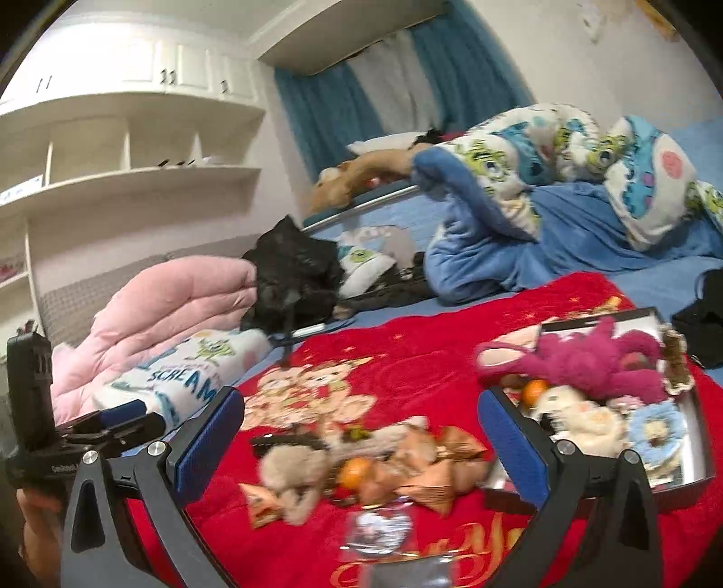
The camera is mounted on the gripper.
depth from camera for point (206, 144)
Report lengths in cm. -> It's 151.8 cm away.
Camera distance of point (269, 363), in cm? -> The depth is 81.7 cm.
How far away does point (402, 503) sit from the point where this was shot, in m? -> The depth is 0.217 m.
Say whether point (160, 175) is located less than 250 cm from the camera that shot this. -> Yes
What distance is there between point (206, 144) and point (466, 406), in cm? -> Somewhere around 214.8 cm.
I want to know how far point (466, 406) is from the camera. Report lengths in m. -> Point (466, 406) sits about 0.337 m away.
